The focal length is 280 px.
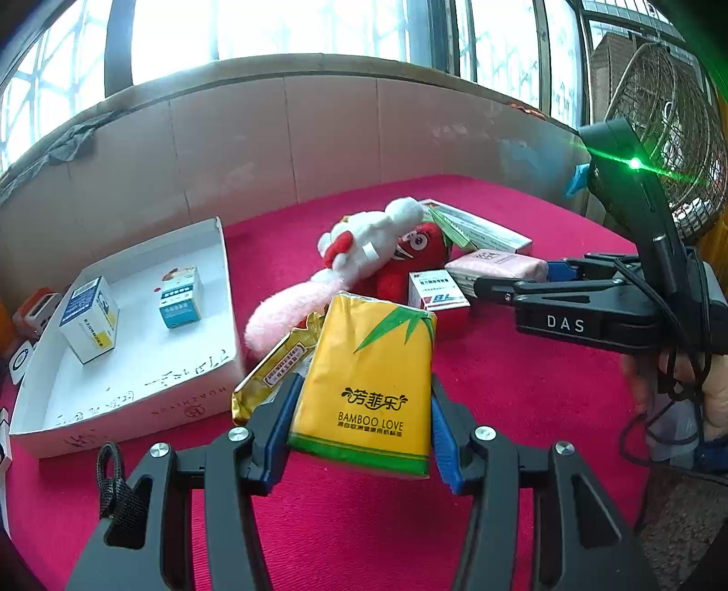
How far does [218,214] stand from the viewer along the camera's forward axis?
0.41 m

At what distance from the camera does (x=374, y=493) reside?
12.0cm

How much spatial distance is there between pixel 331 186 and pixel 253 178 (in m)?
0.16

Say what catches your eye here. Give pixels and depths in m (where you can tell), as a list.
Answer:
- red table [523, 409]: 0.148 m
- white tray [137, 400]: 0.116 m
- wire fan [669, 132]
- yellow pack [371, 382]: 0.099 m

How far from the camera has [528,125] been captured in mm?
772

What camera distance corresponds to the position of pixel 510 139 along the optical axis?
2.447 ft

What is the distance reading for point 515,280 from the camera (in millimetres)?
158

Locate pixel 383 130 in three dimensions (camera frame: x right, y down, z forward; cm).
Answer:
(4.6, -37.0, 50.6)

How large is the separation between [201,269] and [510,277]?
1.092 feet

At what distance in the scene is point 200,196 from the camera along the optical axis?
0.38 m

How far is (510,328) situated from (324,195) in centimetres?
43.3

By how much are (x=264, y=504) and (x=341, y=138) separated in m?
0.55

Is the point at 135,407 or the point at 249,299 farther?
the point at 249,299

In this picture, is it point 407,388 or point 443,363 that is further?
point 443,363

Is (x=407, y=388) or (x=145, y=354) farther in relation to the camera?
(x=145, y=354)

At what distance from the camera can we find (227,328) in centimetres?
22.3

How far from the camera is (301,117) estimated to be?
1.331ft

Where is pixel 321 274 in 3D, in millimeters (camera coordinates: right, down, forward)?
(-33, -26, 227)
